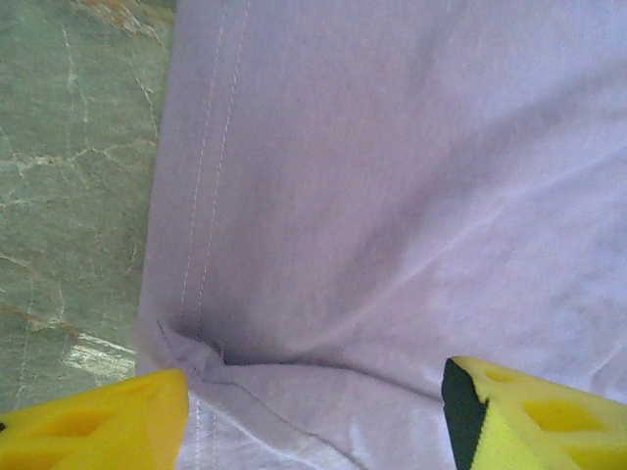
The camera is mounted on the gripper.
planar TCP move to the cloth at (390, 193) = Right 2.9 cm and up 2.2 cm
fingertips to the cloth at (390, 193) along approach axis = 7.1 cm
